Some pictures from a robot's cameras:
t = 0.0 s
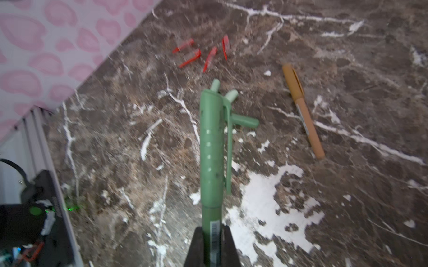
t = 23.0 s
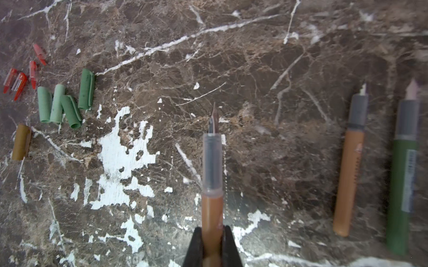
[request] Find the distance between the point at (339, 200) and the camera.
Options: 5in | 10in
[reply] 5in
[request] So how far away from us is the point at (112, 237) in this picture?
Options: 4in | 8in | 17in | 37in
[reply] 8in
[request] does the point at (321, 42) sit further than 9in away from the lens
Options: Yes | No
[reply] No
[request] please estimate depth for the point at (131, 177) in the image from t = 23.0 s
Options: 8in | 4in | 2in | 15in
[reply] 8in
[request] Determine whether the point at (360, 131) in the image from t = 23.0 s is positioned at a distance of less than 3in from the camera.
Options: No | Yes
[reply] No
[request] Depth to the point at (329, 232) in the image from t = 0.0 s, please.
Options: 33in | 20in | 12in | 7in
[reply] 7in
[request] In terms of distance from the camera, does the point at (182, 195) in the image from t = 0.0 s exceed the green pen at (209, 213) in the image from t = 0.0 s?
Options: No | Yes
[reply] Yes
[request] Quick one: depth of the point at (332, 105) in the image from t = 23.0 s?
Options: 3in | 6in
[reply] 6in
